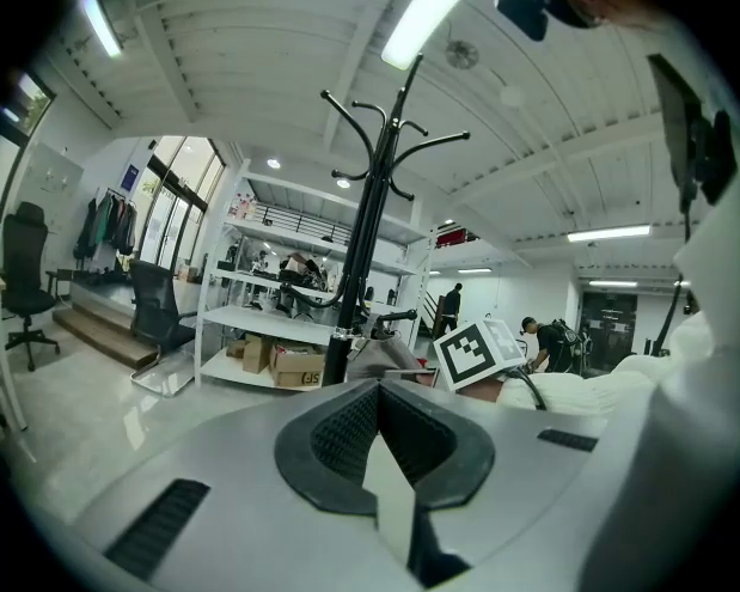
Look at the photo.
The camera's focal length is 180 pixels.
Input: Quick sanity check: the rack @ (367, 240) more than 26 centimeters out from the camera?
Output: yes
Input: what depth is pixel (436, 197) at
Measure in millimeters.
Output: 2360 millimeters
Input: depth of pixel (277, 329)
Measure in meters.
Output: 1.41 meters
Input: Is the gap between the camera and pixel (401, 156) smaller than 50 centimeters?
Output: yes
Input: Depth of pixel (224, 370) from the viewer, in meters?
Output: 1.22 meters
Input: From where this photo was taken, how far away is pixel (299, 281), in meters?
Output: 1.64 meters
